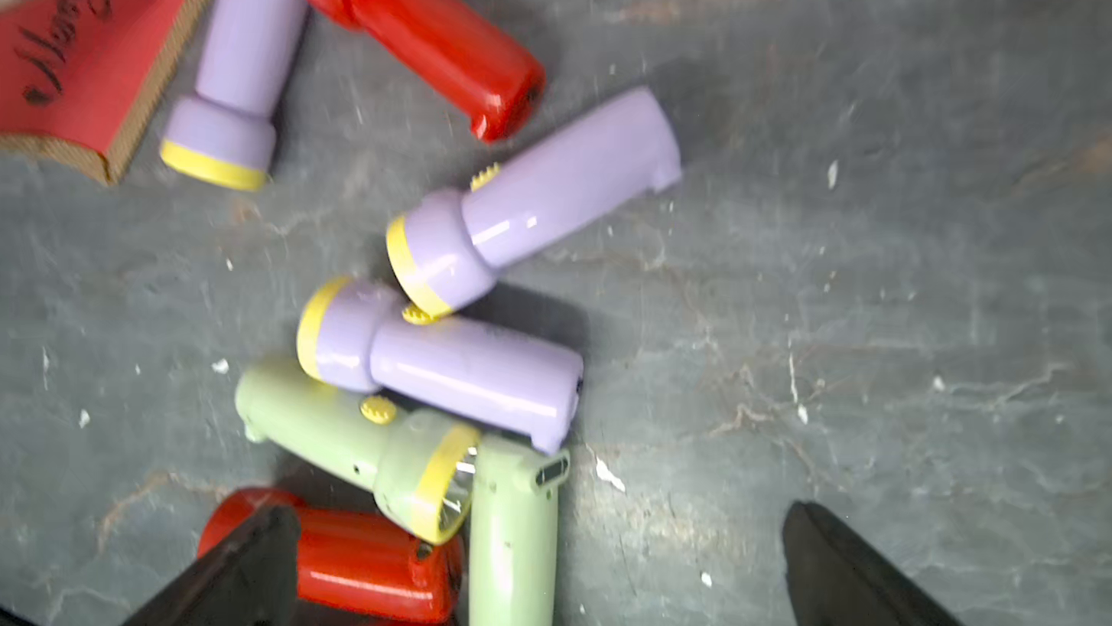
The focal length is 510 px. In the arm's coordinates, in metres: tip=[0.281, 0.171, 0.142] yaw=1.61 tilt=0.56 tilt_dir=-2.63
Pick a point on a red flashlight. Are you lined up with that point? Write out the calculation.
Red flashlight: pixel (367, 570)
Going straight down, the gripper lands at: (631, 373)
Gap right in the picture ≈ -0.112 m
Gap up in the picture ≈ -0.084 m
Picture right, in the arm's axes = (cos(yaw), sin(yaw)) = (cos(1.61), sin(1.61)) = (-0.039, 0.999)
Picture up, in the arm's axes = (-sin(yaw), cos(yaw)) = (-0.999, -0.039)
Move = gap right × picture right + gap up × picture up = -0.112 × (-0.039, 0.999) + (-0.084) × (-0.999, -0.039) = (0.088, -0.109) m
New position = tip + move = (0.281, 0.171) + (0.088, -0.109) = (0.369, 0.062) m
Length of the move = √(0.088² + (-0.109)²) = 0.140 m
Lined up (within 0.02 m)? 0.140 ≥ 0.02, so no
